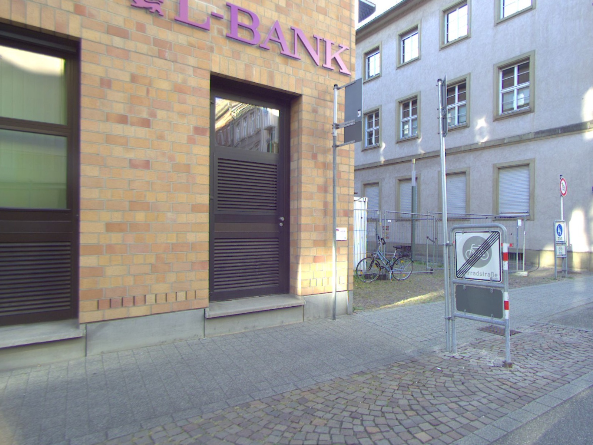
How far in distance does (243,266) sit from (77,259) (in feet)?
7.32

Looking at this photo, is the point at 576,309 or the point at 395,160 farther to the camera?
the point at 395,160

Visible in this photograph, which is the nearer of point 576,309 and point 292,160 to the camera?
point 292,160

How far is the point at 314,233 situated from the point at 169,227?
2291 millimetres

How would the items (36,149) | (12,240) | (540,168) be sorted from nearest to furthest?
(12,240), (36,149), (540,168)

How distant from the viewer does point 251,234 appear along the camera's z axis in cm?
585

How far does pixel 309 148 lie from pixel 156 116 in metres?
2.35

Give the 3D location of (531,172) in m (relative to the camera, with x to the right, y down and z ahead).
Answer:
(9.51, -1.94, 14.30)

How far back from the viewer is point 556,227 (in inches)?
446

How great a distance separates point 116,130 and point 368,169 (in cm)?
1882

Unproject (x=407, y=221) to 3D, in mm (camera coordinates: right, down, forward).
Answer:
(6048, -34, 19551)

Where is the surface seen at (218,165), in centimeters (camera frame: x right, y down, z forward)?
(-114, -80, 544)

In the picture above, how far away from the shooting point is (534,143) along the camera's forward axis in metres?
14.2

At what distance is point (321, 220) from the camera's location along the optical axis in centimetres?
617

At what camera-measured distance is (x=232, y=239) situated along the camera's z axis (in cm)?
570

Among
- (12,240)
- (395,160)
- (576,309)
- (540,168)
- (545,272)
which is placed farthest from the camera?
(395,160)

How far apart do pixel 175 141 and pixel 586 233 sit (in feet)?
47.6

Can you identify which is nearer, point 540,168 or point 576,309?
point 576,309

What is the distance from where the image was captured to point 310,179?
19.7 feet

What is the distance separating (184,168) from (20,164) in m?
1.84

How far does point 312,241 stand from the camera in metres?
6.05

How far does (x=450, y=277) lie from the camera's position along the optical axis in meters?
4.62

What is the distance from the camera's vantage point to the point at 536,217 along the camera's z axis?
14189 mm
